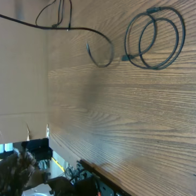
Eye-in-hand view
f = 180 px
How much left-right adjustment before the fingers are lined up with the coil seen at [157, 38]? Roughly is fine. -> right 8 cm
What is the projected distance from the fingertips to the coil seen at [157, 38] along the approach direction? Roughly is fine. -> 34 cm
